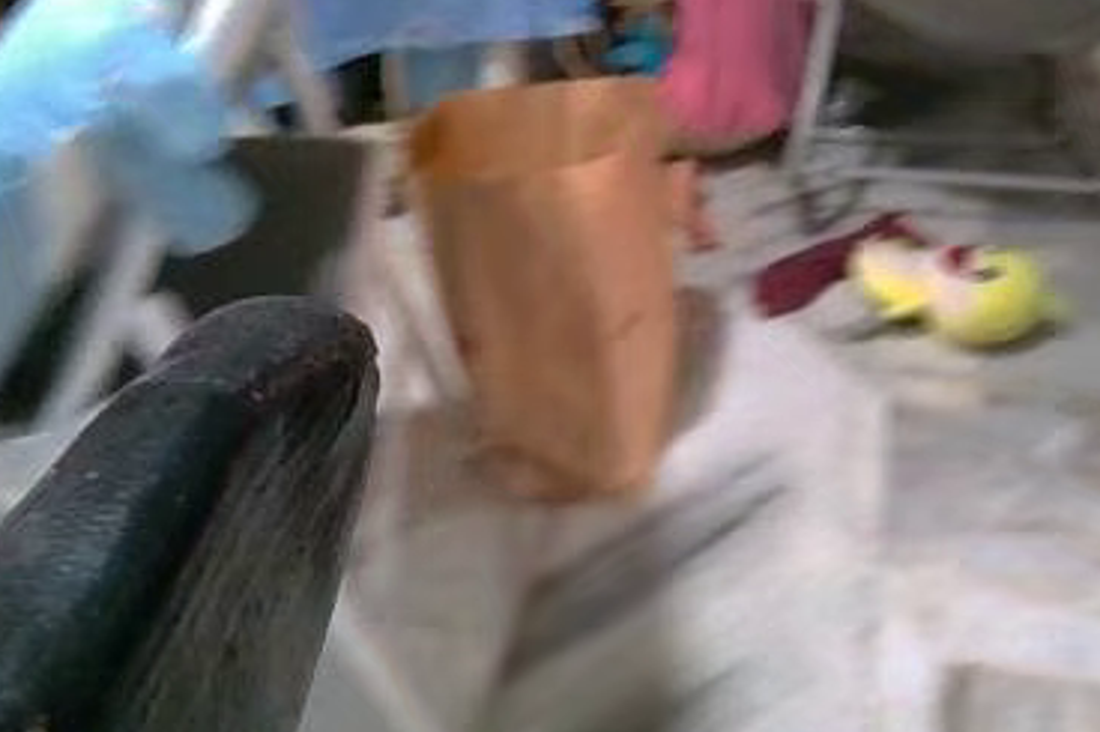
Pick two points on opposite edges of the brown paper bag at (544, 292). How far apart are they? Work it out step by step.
True size ≈ 22.3 cm
Opposite edges: (444, 301), (673, 281)
Apparent size = √((673 − 444)² + (301 − 281)²) = 230 px
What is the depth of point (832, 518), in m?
1.138
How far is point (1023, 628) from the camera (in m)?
1.035
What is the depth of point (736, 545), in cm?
111.2
